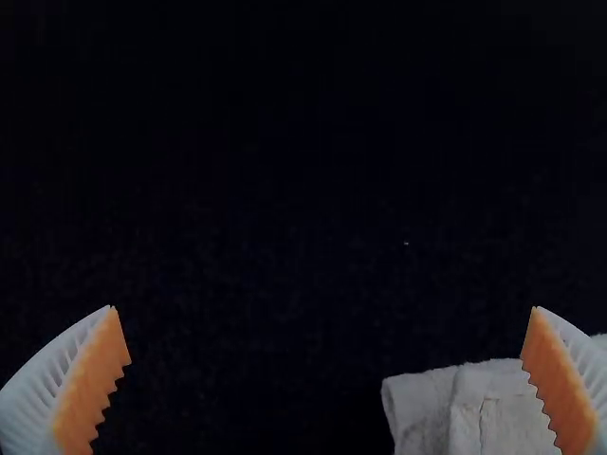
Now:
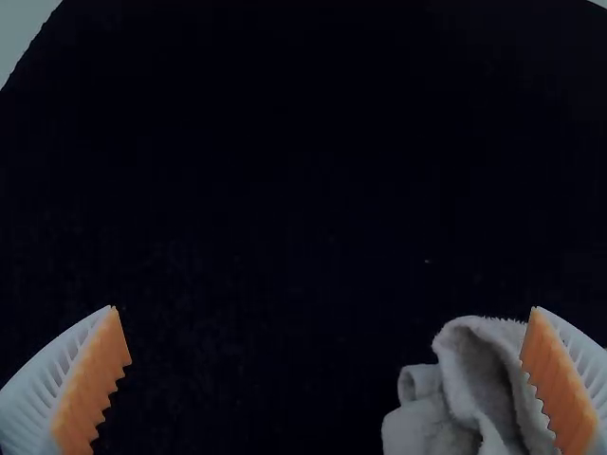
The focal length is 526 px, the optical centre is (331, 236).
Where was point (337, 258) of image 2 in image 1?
[300, 253]
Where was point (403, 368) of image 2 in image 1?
[384, 380]
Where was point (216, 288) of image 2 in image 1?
[166, 305]
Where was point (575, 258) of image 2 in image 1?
[574, 223]
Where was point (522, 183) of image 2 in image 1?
[507, 142]
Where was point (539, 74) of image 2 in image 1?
[514, 19]
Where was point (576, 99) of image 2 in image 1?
[557, 43]
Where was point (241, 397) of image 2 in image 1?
[205, 429]
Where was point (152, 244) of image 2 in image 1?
[93, 260]
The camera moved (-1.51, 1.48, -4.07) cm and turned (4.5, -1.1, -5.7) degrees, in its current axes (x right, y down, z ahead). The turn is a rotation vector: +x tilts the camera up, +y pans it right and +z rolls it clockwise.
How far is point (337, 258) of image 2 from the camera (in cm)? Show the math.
Same point in image 1: (300, 253)
Lens distortion: small
With the camera's turn undone = (300, 253) rotated by (-4.5, 1.1, 5.7) degrees = (306, 292)
Disparity in y = 292 - 258 = 34 px
Pixels from centre = 292 - 236 = 56 px
Depth = (focal length * move down - pixels from centre * move ahead) / disparity = (526 * 1.48 - 56 * (-4.07)) / 34 = (778.48 - (-227.92)) / 34 = 1006.4 / 34 = 29.6 cm
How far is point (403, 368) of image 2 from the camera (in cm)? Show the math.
Same point in image 1: (384, 380)
Lens distortion: small
With the camera's turn undone = (384, 380) rotated by (-4.5, 1.1, 5.7) degrees = (379, 431)
Disparity in y = 431 - 368 = 63 px
Pixels from centre = 431 - 236 = 195 px
Depth = (focal length * move down - pixels from centre * move ahead) / disparity = (526 * 1.48 - 195 * (-4.07)) / 63 = (778.48 - (-793.65)) / 63 = 1572.13 / 63 = 25.0 cm
